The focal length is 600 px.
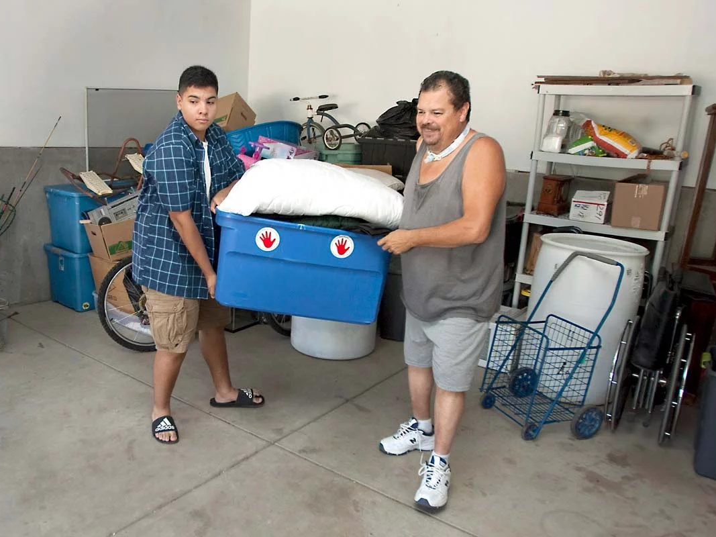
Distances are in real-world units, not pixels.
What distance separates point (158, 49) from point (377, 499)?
145 inches

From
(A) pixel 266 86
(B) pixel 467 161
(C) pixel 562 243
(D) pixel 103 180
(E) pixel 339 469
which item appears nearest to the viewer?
(B) pixel 467 161

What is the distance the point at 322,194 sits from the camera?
2.20 metres

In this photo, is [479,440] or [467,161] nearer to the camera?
[467,161]

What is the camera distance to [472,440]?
2.68 meters

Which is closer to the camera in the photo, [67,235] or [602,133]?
[602,133]

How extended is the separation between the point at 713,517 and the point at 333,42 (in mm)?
4017

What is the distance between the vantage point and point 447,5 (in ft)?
13.6

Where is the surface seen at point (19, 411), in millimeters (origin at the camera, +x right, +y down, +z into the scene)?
(-1503, 636, 2693)

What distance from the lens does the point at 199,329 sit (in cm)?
264

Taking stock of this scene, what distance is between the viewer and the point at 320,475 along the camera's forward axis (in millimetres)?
2347

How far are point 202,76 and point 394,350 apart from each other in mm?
2051

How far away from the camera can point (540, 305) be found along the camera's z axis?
3065 mm

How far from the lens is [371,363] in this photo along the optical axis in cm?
345

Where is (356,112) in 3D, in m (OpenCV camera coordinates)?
(-0.01, -1.23, 4.71)

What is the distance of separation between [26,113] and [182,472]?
277 centimetres

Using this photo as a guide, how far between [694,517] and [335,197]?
5.93 ft

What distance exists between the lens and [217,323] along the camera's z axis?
264 cm

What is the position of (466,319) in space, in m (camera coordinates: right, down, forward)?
(0.38, 0.18, 2.09)

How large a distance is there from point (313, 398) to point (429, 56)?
2.63 metres

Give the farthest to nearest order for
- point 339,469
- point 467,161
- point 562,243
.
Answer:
1. point 562,243
2. point 339,469
3. point 467,161

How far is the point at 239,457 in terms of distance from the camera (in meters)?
2.44
